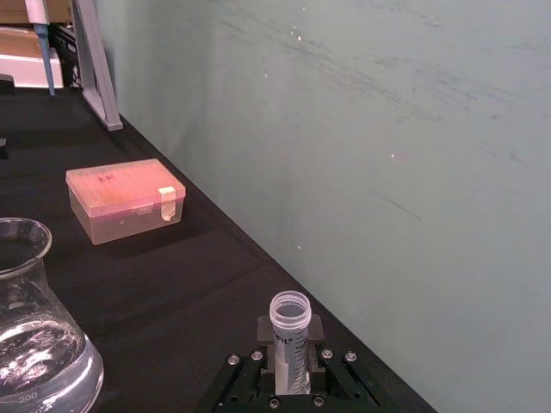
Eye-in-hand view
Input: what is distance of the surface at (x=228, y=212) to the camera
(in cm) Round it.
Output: 112 cm
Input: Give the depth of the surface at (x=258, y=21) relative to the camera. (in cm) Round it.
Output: 82 cm
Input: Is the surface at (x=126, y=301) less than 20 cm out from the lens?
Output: no
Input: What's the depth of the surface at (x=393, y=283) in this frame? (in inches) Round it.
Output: 29 in
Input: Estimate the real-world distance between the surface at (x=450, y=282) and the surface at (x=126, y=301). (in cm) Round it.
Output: 58 cm
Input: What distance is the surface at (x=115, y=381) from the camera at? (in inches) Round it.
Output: 11 in
